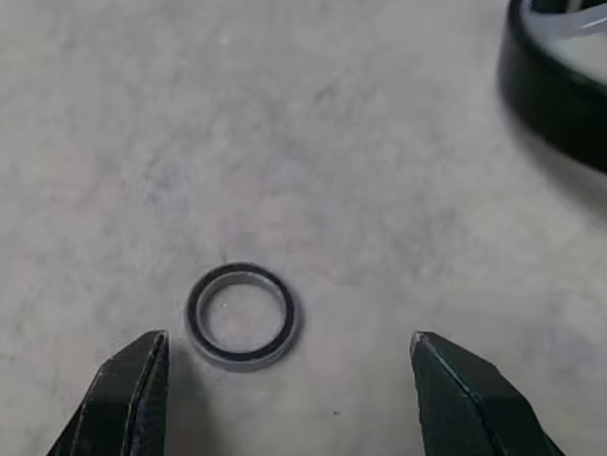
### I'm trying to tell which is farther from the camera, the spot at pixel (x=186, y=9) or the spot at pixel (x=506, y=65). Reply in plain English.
It would be the spot at pixel (x=186, y=9).

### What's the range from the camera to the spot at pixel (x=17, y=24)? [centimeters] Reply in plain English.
Somewhere near 14.7cm.

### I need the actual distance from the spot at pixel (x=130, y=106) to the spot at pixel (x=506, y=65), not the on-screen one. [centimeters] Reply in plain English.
About 7.5cm.

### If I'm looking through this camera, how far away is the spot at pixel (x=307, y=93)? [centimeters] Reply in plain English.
About 14.1cm from the camera.

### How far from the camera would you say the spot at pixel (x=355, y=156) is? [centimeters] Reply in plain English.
Somewhere near 13.2cm.

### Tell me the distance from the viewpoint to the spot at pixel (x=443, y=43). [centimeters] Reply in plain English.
About 15.2cm from the camera.

